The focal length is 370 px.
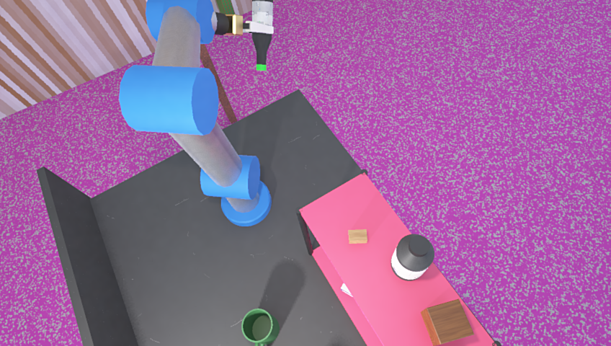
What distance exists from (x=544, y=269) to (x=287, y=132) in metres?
1.482

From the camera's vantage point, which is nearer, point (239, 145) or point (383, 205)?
point (383, 205)

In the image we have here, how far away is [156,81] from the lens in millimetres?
571

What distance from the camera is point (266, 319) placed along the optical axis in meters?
0.947

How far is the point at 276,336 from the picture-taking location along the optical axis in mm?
915

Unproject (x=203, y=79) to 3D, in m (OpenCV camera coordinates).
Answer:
(-0.163, -0.149, 0.596)

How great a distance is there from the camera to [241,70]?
2.571 meters

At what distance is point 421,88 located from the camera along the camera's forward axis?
236.7cm

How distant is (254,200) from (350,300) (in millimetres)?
365

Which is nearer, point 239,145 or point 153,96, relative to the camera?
point 153,96

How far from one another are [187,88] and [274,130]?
0.659 meters

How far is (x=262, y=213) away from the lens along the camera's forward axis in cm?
104.9

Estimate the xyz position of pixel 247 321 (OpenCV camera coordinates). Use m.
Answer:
(-0.138, 0.353, 0.886)

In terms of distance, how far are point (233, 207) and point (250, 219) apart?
0.057 metres

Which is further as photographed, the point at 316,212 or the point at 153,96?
the point at 316,212

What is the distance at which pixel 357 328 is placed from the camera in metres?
0.916

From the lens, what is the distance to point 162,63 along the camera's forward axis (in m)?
0.631
